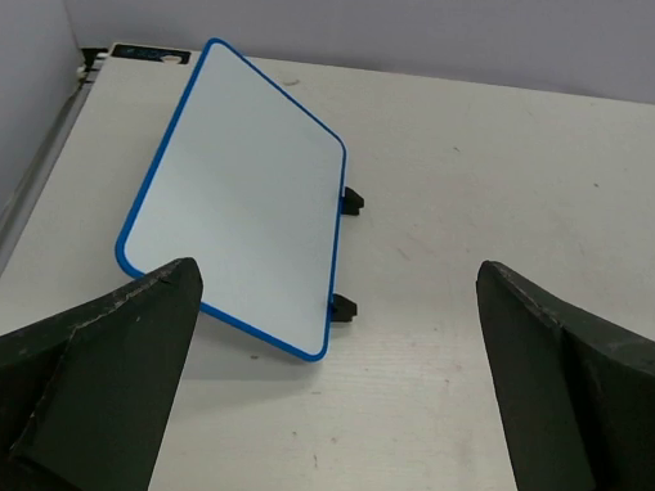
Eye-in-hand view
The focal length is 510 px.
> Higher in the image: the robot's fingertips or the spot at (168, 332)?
The robot's fingertips
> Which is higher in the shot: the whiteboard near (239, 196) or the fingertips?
The whiteboard near (239, 196)
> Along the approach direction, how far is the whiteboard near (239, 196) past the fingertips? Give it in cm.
Approximately 22.8 cm
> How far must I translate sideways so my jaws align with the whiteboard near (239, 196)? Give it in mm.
Left by 103 mm
